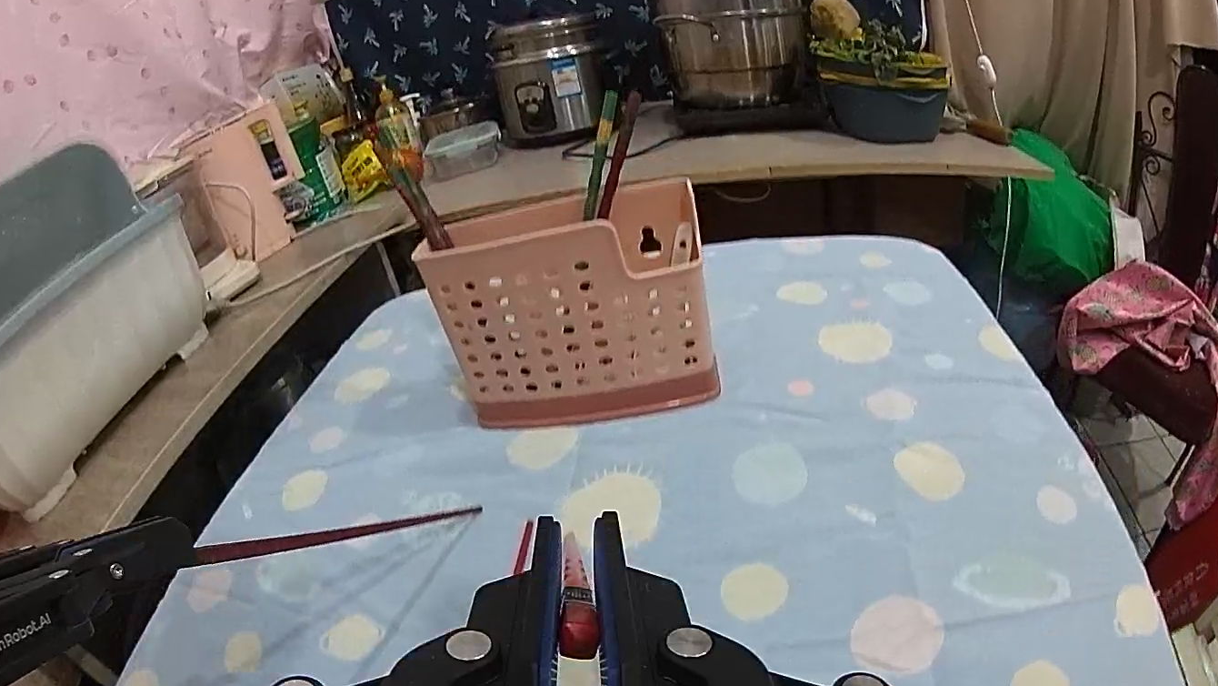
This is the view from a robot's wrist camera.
Teleop here, how wide is the basket so I can set the jaws (centimeters)? Digits only. -> 17.8
At what distance from the camera does the rice cooker appear (centimeters)? Digits only. -> 93.4
